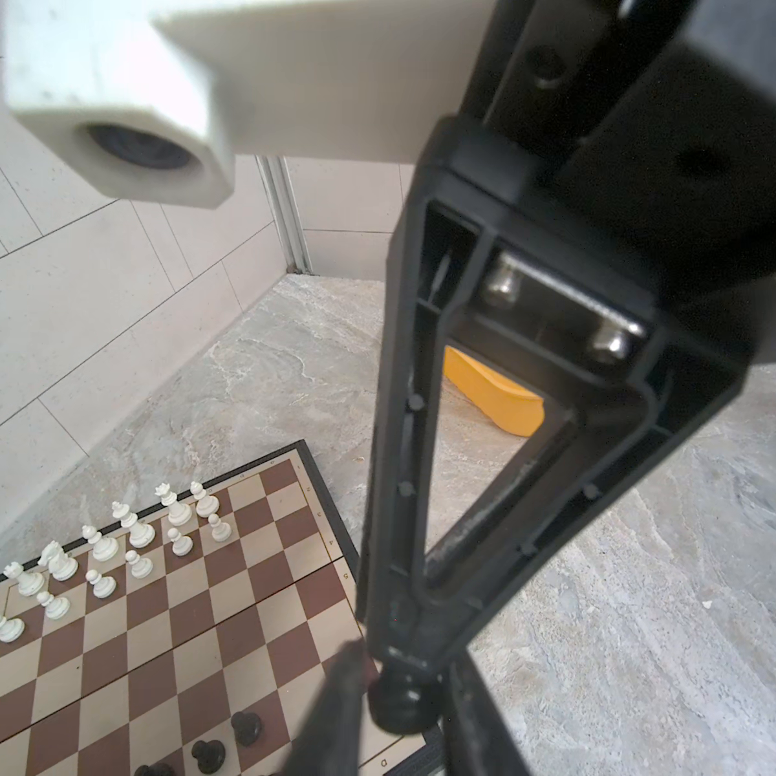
Operator: the move, not forward, that aims the claw at the black pawn near (207, 750)?
Robot: The offset is 114 millimetres left and 201 millimetres down.
Operator: the move, not forward, that aims the claw at the board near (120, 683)?
Robot: The offset is 193 millimetres left and 207 millimetres down.
Operator: How much farther forward along the gripper's pointing direction is the black pawn near (207, 750) than the fingertips?
Robot: About 90 millimetres along the axis.
